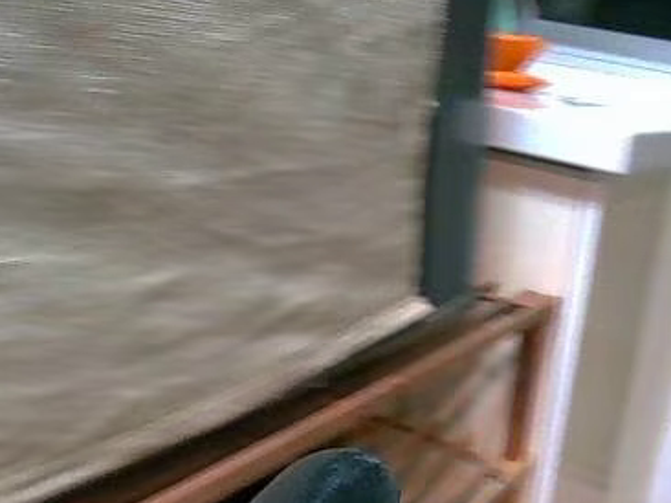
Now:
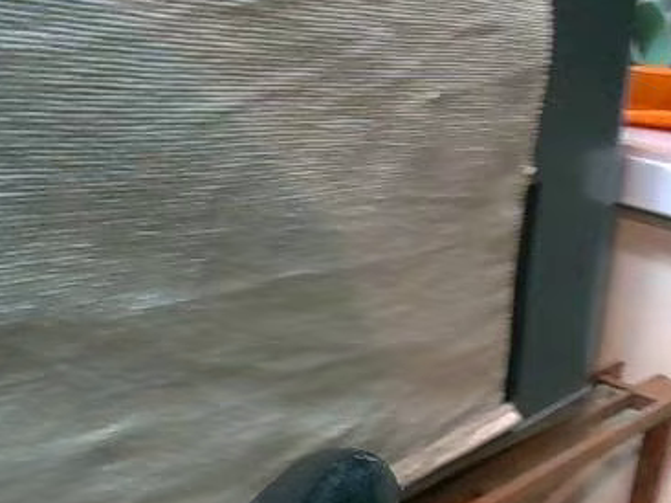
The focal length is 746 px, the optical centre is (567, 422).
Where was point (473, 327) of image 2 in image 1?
[396, 228]
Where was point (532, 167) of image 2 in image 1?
[435, 101]
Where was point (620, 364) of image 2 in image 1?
[496, 283]
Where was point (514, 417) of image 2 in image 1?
[426, 307]
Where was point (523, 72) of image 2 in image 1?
[424, 23]
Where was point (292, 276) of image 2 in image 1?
[274, 169]
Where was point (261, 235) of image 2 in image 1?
[254, 135]
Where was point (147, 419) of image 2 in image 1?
[182, 271]
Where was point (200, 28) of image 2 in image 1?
out of view
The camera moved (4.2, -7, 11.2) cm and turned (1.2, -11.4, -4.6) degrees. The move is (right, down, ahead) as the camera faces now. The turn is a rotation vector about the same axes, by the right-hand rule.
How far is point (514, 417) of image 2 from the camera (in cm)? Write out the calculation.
Same point in image 1: (426, 307)
Lens distortion: small
With the camera's turn undone = (426, 307) rotated by (-1.2, 11.4, 4.6) degrees = (585, 320)
Disparity in y = 320 - 417 = -97 px
Pixels from centre = 320 - 422 = -102 px
Depth = (focal length · move down - pixels from centre · move ahead) / disparity = (746 · (-7) - (-102) · 11.2) / (-97) = (-5222 - (-1142.4)) / (-97) = -4079.6 / (-97) = 42.1 cm
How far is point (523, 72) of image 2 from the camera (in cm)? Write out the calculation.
Same point in image 1: (424, 23)
Lens distortion: small
With the camera's turn undone = (424, 23) rotated by (-1.2, 11.4, 4.6) degrees = (606, 44)
Disparity in x = 606 - 523 = 83 px
Pixels from centre = 606 - 567 = 39 px
Depth = (focal length · move right - pixels from centre · move ahead) / disparity = (746 · 4.2 - 39 · 11.2) / 83 = (3133.2 - 436.8) / 83 = 2696.4 / 83 = 32.5 cm
